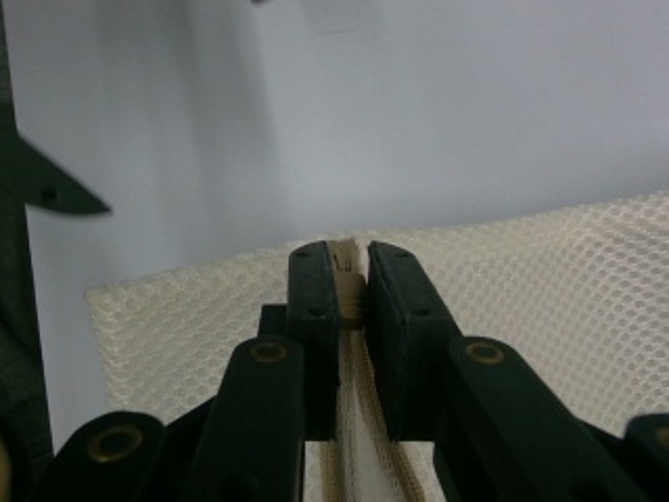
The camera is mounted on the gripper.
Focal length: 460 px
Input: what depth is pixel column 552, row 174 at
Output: About 169 mm.
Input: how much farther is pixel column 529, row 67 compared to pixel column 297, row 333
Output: by 102 mm
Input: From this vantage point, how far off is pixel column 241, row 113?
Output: Close to 162 mm.
